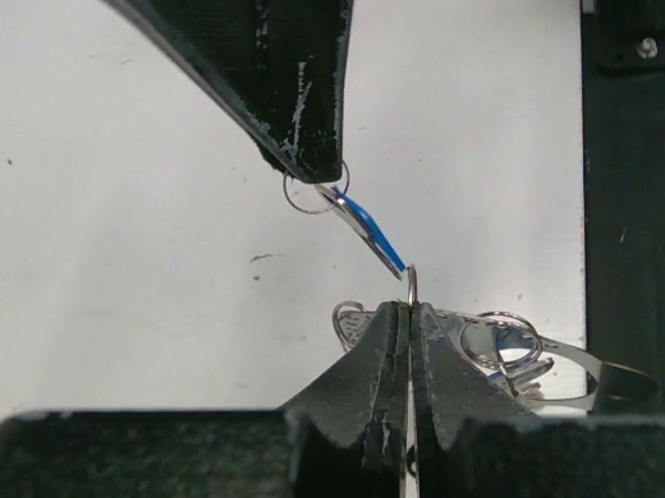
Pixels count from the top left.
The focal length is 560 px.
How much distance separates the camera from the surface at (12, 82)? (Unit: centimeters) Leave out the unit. 61.1
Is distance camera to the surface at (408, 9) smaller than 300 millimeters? No
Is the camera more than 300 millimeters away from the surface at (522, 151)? Yes
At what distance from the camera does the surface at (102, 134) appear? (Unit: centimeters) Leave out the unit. 53.6
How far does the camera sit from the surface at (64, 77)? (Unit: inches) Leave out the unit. 23.1
